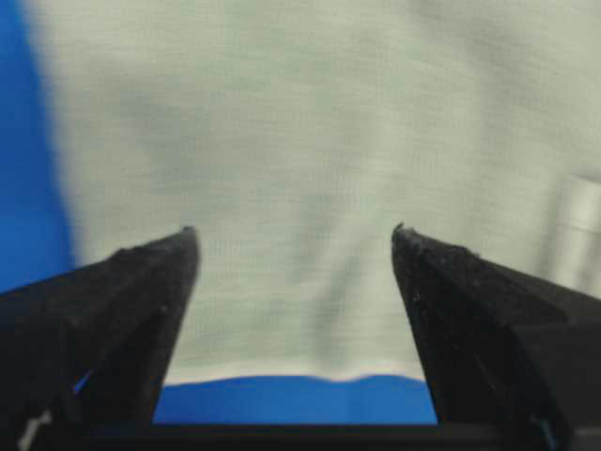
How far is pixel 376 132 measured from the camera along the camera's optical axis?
238mm

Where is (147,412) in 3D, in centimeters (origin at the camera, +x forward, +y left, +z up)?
(13.0, 3.1, -4.2)

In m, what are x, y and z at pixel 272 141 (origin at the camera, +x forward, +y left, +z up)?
(0.231, 0.007, 0.031)

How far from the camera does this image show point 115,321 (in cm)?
10.9

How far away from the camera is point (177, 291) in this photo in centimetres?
14.6

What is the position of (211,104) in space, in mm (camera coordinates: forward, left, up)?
(228, 30, 44)

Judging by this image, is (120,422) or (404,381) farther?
(404,381)

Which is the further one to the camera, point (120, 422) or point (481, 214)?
point (481, 214)

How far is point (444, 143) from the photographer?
0.247 meters

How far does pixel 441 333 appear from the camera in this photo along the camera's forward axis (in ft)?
0.445

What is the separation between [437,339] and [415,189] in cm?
12.3

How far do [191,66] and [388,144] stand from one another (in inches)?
3.27

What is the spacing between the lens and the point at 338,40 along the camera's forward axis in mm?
228

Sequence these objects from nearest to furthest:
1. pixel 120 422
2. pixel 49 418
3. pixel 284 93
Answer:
pixel 49 418, pixel 120 422, pixel 284 93

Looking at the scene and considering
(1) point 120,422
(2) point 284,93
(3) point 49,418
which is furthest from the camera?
(2) point 284,93

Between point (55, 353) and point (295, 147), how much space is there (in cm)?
15.5

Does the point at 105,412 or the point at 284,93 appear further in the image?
the point at 284,93

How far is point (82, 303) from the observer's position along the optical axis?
0.339 ft

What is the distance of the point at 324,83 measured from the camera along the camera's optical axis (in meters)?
0.230

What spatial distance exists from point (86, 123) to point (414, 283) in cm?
15.1

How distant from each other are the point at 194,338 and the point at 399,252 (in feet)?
0.432

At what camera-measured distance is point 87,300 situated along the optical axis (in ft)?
0.346

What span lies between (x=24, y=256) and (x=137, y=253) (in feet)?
0.441
